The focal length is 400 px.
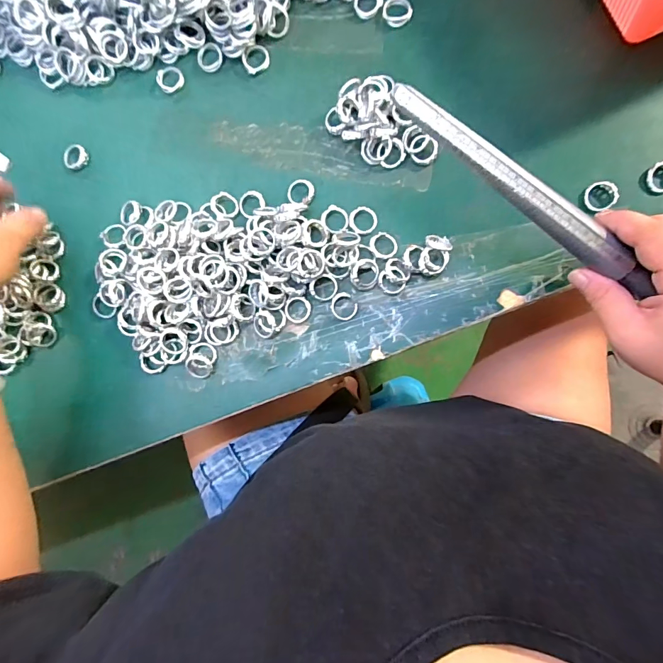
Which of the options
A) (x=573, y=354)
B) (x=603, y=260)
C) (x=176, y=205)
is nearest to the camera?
(x=603, y=260)

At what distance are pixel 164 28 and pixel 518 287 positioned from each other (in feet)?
1.175

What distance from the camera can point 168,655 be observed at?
14.3 centimetres

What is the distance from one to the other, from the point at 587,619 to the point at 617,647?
0.011m

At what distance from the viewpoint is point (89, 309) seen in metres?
0.347

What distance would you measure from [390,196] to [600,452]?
232mm

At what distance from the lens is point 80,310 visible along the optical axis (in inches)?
13.67

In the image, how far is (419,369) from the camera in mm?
1007

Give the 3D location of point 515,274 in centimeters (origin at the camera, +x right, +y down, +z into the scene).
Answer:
(14.4, -4.2, 30.6)

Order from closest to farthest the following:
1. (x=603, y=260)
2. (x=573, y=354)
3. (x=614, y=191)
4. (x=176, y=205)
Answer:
(x=603, y=260), (x=614, y=191), (x=176, y=205), (x=573, y=354)

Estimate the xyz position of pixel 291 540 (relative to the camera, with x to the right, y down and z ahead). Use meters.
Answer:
(-0.017, 0.091, 0.166)

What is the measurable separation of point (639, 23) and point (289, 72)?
0.261 metres

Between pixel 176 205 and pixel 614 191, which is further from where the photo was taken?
pixel 176 205

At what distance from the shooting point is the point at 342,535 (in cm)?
17.0

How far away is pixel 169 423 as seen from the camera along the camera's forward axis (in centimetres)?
33.1

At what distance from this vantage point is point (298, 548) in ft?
0.536

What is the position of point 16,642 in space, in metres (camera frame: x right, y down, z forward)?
(-0.151, 0.151, 0.187)

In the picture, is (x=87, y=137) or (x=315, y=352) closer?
(x=315, y=352)

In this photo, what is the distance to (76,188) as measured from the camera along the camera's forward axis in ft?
1.187

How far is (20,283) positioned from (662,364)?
1.551 feet

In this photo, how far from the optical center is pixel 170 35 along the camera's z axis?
1.159 feet

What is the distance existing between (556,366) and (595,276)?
0.622 ft

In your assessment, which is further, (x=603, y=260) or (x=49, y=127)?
(x=49, y=127)
